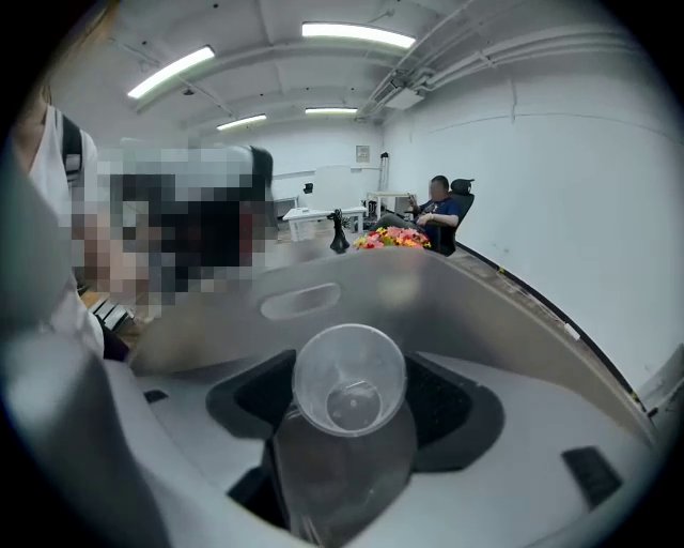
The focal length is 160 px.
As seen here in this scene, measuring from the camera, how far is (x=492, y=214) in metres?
1.767

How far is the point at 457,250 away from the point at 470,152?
1.613 m

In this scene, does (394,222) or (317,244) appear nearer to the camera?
(317,244)

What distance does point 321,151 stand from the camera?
166.78 inches

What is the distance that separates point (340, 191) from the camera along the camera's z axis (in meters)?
0.600

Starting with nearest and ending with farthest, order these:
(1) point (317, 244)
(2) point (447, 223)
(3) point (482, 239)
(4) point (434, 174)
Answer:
(1) point (317, 244), (2) point (447, 223), (3) point (482, 239), (4) point (434, 174)

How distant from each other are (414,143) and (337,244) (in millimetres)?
3994

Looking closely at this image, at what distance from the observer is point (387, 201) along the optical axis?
4.910 m

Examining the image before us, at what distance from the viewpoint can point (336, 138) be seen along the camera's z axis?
13.447 ft

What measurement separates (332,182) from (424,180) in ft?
11.177

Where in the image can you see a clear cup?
[351,387]

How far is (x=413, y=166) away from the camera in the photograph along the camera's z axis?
330.4 centimetres

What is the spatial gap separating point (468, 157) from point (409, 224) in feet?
6.313

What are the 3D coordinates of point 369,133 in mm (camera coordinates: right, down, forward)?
(615, -4470, 4159)

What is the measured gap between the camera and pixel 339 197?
604mm

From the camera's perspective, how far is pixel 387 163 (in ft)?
14.469

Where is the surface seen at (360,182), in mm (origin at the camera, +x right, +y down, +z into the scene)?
(359, -3027, 4938)

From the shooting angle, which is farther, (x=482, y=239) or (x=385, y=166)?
(x=385, y=166)
